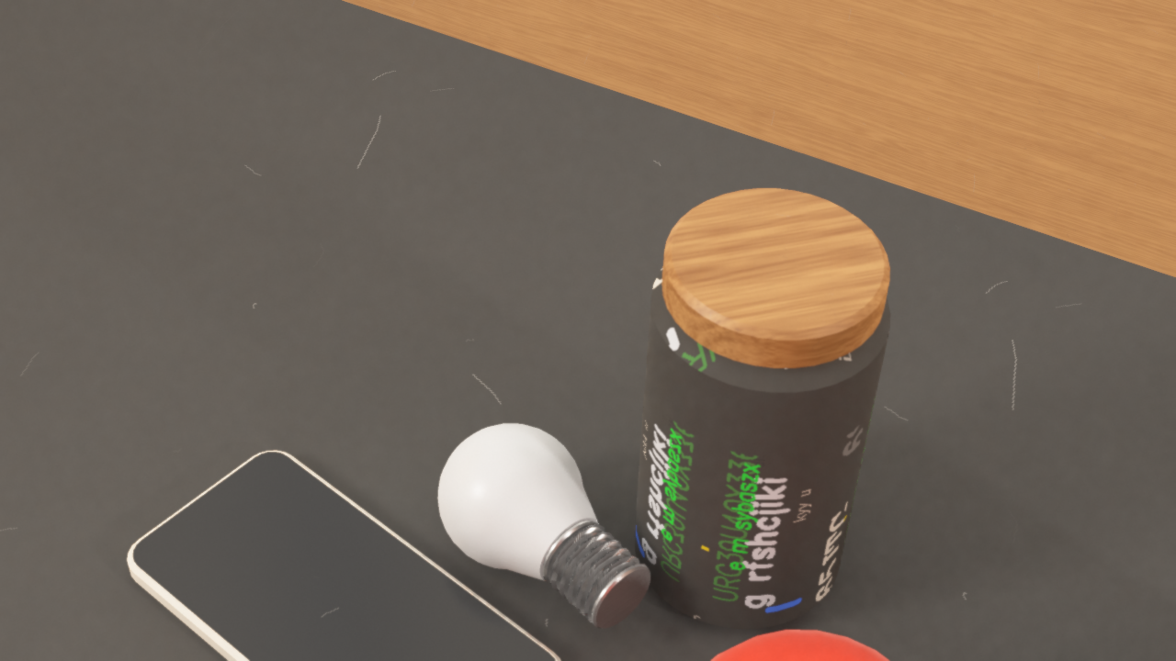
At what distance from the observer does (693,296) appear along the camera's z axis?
1.557ft

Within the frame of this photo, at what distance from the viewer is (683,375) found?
0.49 metres

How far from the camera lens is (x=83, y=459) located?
1.995 ft

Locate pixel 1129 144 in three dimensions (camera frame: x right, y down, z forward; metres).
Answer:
(0.673, -0.231, 2.099)

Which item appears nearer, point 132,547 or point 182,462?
point 132,547

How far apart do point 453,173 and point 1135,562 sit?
1.058ft

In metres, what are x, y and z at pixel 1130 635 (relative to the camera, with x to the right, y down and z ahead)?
(0.181, 0.102, 0.564)

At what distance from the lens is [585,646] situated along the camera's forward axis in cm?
55.6

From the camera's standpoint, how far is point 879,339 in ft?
1.61

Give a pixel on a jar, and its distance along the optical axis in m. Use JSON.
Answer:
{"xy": [758, 403], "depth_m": 0.480}

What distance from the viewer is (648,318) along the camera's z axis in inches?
26.30

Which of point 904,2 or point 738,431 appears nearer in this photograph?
point 738,431

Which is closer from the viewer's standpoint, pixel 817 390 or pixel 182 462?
pixel 817 390

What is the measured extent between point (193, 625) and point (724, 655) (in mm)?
183

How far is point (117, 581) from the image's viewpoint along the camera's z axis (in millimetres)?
570

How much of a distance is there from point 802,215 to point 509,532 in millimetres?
141

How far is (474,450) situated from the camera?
1.821 feet

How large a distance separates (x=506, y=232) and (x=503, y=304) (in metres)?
0.04
